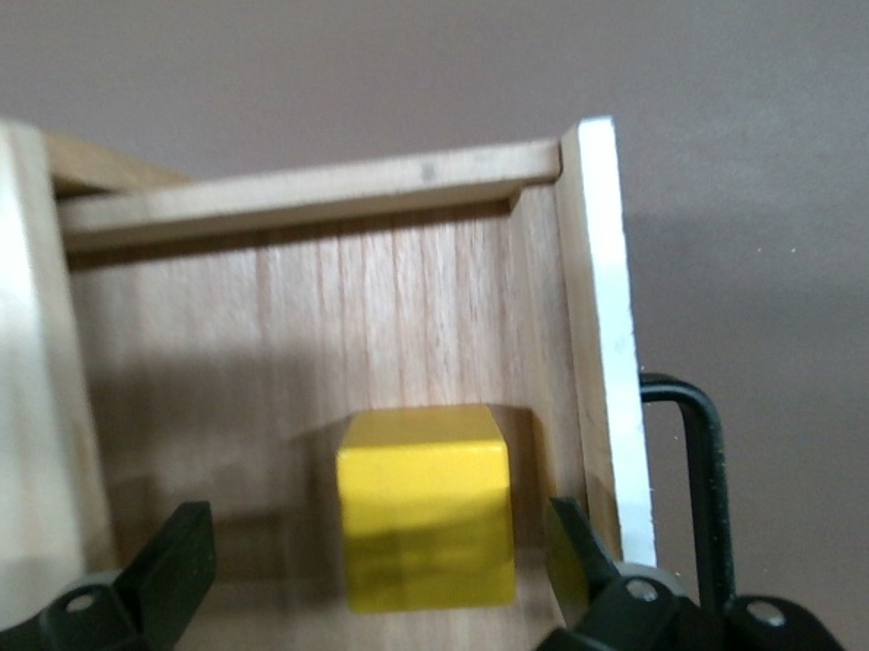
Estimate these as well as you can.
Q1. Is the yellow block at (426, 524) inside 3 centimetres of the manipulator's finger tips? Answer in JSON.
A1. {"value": true}

